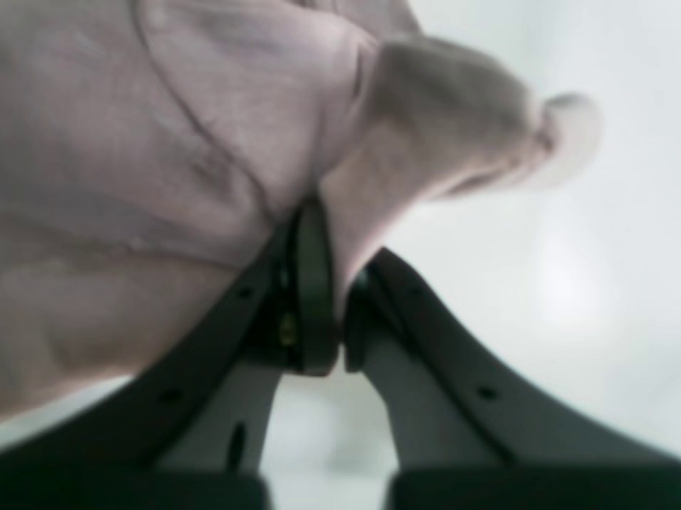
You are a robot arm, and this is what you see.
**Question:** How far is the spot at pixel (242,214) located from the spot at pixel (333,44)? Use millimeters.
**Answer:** 60

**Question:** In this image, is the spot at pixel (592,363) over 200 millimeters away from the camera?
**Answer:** No

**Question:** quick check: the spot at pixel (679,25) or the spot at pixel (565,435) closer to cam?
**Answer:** spot at pixel (565,435)

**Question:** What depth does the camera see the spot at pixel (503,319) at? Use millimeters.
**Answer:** 123

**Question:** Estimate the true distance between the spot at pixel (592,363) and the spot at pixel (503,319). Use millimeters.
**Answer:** 29

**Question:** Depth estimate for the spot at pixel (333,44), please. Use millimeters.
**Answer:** 121

